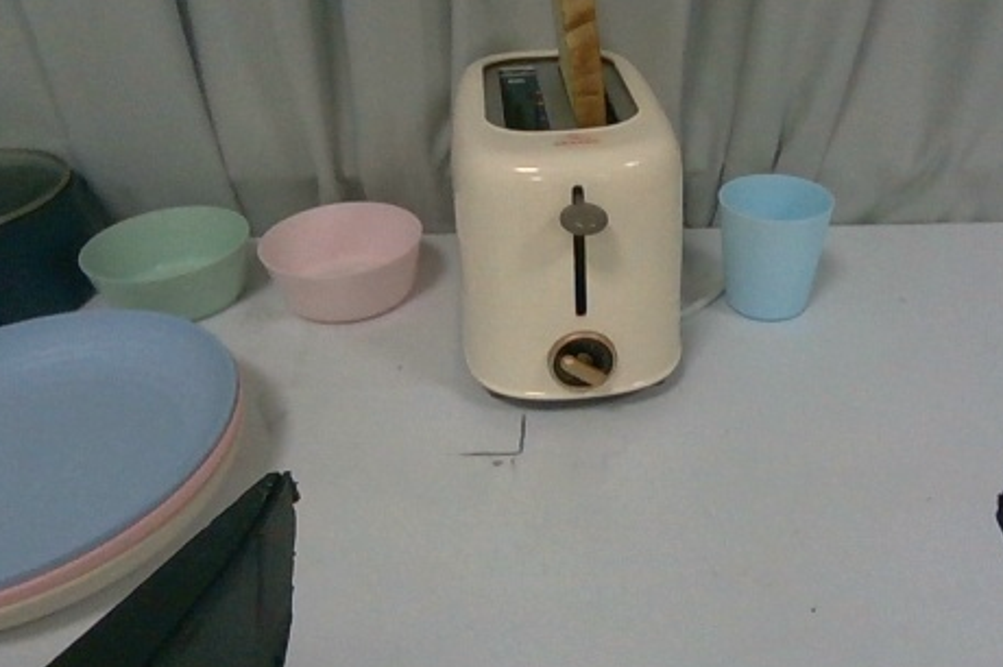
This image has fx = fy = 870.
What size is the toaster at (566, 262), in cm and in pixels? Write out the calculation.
Actual size ≈ 19.6 cm
Endpoints: (566, 90), (566, 399)
Apparent size = 399 - 90 = 309 px
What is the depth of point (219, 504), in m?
0.458
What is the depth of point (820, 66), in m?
0.622
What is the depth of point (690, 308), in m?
0.612
